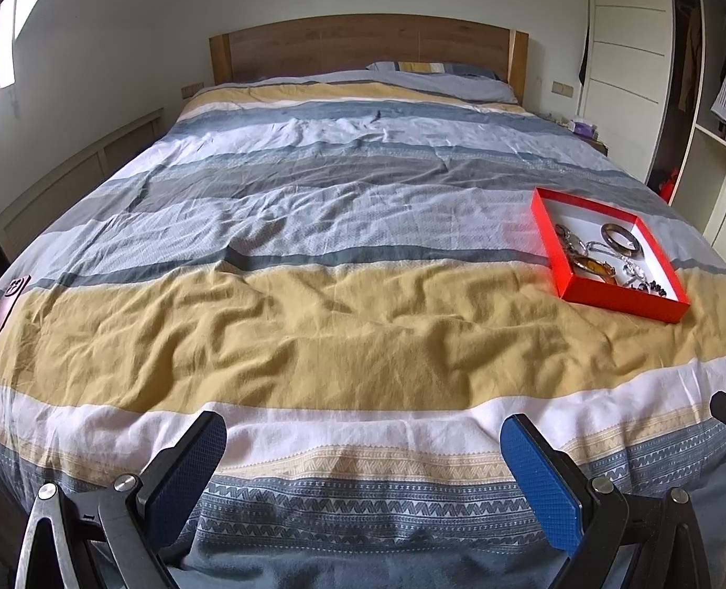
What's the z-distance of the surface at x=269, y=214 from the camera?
42.5 centimetres

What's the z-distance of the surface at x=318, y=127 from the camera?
80.3 centimetres

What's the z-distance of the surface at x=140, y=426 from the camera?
20.1 centimetres

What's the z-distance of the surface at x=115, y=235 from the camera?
41.0 centimetres

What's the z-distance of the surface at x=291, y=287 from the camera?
30.2 centimetres

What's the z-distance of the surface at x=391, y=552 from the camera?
14.3 centimetres

